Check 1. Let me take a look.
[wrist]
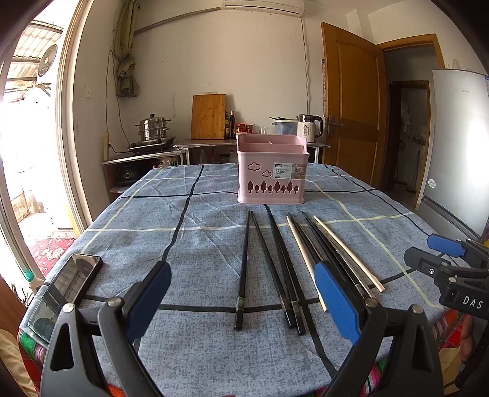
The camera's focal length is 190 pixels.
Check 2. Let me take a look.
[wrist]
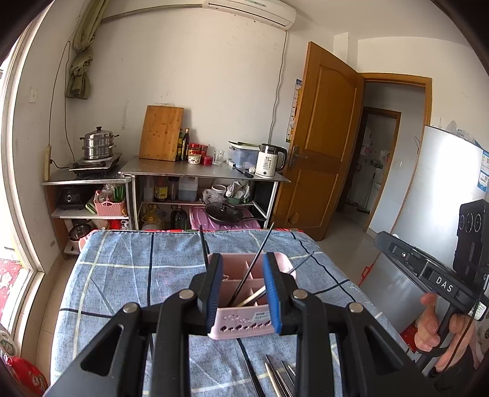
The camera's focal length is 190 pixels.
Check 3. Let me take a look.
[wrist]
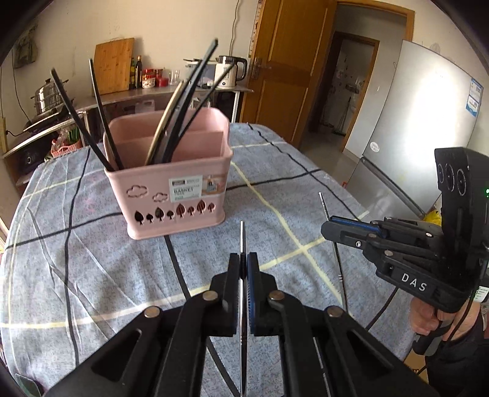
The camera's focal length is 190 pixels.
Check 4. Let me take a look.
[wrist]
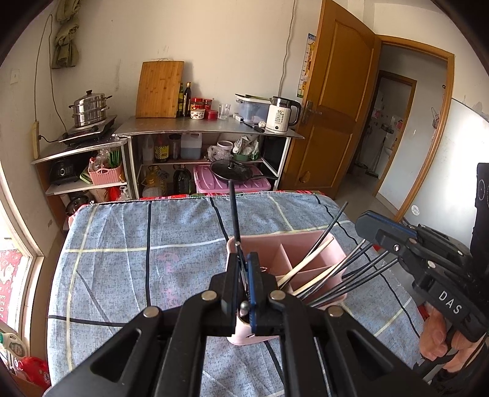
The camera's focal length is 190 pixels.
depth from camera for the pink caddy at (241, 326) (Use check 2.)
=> Roughly 0.289 m.
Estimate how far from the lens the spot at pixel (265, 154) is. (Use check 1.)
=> Estimated at 0.349 m.
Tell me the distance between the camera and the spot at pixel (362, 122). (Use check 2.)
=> Depth: 2.509 m.
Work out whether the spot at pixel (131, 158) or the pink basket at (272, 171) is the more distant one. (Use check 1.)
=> Probably the spot at pixel (131, 158).
